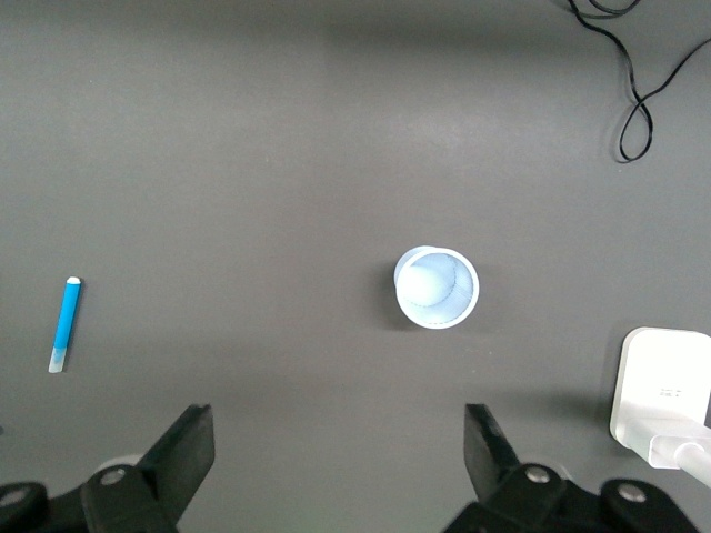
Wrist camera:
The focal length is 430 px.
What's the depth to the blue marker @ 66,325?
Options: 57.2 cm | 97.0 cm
57.2 cm
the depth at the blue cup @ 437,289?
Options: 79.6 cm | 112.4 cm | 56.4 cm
56.4 cm
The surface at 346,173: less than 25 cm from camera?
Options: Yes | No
No
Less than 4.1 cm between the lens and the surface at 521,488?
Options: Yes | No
No
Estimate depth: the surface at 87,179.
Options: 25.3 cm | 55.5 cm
55.5 cm
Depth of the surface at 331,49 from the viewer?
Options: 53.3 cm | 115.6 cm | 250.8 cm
53.3 cm
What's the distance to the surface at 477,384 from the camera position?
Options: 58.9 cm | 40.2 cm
58.9 cm
